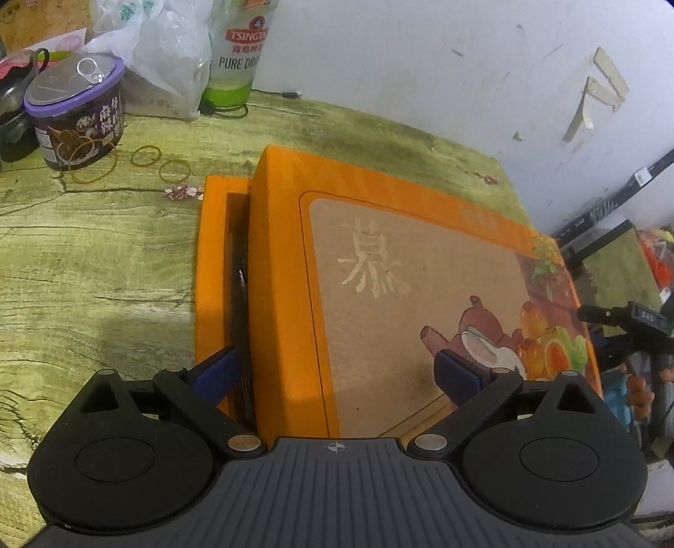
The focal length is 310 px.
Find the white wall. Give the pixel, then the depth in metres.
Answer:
(464, 63), 0.337 metres

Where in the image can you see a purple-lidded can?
(76,110)

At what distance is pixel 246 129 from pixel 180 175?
0.098 m

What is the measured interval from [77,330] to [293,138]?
0.919 feet

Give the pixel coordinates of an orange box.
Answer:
(379,261)

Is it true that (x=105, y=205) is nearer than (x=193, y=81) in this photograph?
Yes

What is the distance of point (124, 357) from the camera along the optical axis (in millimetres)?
170

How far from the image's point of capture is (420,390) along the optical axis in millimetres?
148

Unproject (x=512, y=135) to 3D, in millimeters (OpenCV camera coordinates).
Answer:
(311, -256, 463)

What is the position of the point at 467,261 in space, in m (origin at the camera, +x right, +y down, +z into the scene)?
(0.093, -0.012, 0.214)

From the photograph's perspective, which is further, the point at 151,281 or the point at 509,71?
the point at 509,71

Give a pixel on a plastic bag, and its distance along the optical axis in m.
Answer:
(164, 55), 0.190 m

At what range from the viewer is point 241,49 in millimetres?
239

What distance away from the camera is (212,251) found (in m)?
0.183

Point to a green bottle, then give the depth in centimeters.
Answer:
[236,55], 24.3 centimeters

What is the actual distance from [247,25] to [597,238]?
3.226 feet

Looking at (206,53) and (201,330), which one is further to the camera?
(206,53)

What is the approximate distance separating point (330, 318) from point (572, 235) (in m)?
0.976

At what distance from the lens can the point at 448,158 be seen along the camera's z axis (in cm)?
43.8

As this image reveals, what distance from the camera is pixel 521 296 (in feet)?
0.751

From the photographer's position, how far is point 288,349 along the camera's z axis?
5.16 inches

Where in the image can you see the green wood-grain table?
(105, 261)

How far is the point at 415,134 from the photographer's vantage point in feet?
1.415
